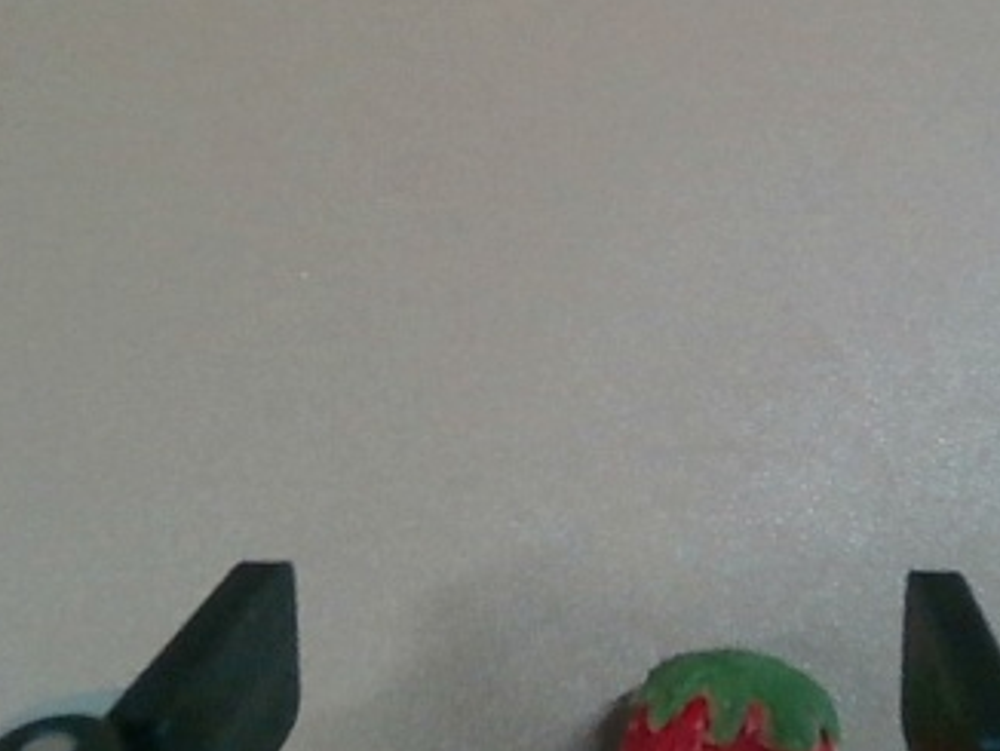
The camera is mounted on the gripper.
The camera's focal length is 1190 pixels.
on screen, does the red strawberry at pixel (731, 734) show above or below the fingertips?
The red strawberry at pixel (731, 734) appears below the fingertips in the picture.
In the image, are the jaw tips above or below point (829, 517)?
The jaw tips appear below point (829, 517) in the image.
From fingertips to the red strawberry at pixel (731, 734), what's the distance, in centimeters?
Looks like 2.1 centimeters.
